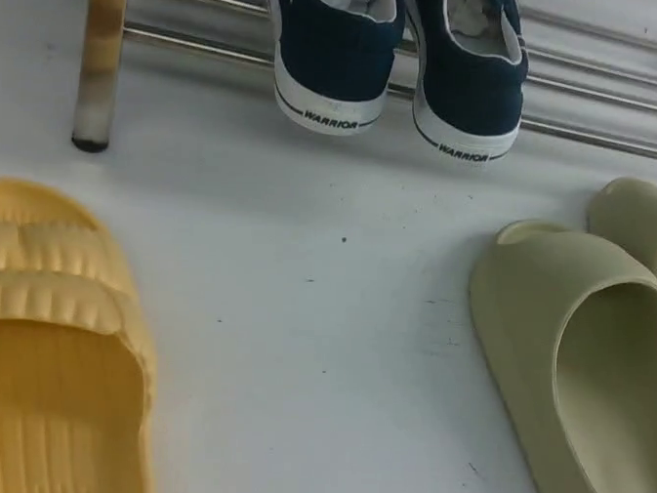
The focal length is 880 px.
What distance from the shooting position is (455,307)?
0.55 meters

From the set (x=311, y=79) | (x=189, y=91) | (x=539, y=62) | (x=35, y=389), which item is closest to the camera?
(x=35, y=389)

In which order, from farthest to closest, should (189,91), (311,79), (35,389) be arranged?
(189,91)
(311,79)
(35,389)

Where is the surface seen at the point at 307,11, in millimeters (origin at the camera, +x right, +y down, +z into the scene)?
(-11, -130, 497)

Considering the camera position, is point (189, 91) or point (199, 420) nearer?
point (199, 420)

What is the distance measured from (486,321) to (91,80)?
274 millimetres

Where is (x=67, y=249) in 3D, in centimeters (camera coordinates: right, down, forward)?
(-12.2, 0.2, 43.9)

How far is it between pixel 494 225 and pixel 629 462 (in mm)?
199

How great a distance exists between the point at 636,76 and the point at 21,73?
0.48m

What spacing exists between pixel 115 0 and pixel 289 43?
96mm

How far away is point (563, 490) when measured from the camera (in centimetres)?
44.7

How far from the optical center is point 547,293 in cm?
49.1

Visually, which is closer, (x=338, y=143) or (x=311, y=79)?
(x=311, y=79)

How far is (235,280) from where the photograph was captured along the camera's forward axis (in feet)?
1.71

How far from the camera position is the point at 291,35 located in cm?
51.1

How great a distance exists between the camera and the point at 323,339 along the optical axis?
50.6 centimetres

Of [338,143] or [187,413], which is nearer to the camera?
[187,413]

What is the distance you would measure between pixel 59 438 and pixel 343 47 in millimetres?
249

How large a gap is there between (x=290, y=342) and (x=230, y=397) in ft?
0.17

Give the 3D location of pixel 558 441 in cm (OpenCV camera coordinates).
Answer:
(12.1, 10.3, 45.2)

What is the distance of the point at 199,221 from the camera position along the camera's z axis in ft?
1.79

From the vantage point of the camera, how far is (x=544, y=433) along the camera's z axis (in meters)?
0.46

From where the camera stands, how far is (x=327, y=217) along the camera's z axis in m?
0.58
